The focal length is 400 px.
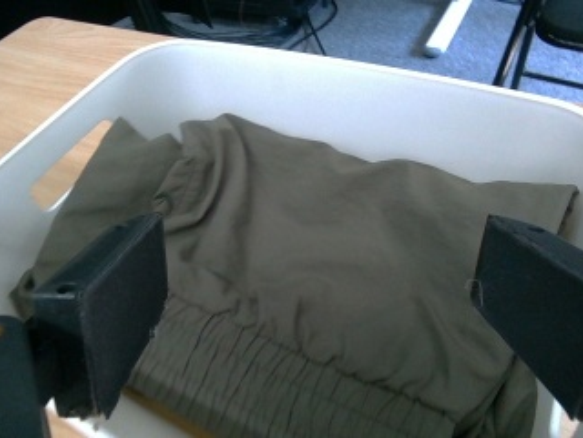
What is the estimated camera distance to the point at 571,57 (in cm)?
129.3

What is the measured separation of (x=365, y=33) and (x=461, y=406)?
1.603 metres

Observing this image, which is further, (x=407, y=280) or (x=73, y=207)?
(x=73, y=207)

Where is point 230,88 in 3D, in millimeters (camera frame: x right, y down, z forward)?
(-41, -88, 267)

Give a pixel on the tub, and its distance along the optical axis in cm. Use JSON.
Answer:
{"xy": [405, 90], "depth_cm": 21.2}

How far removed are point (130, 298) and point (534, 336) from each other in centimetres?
7.6

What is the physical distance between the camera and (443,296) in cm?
18.5

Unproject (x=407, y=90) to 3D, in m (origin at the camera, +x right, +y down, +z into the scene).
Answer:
(0.061, -0.068, 0.212)

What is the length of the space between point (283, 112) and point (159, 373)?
0.563ft

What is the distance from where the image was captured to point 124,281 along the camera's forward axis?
0.070 meters

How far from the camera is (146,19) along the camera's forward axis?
1.357m

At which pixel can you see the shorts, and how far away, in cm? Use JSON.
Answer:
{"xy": [321, 245], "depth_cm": 23.4}

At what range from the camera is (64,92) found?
1.357 ft

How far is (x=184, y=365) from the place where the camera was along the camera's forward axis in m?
0.182

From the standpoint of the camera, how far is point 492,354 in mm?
157

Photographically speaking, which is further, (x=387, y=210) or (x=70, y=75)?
(x=70, y=75)

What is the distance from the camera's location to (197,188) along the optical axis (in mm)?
244

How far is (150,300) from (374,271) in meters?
0.154
